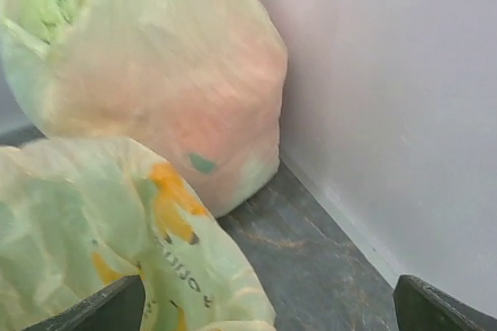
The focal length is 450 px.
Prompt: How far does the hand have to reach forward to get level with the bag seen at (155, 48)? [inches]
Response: 10.9in

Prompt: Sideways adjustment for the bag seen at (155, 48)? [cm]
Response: left: 9.8cm

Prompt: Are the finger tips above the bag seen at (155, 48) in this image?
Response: no

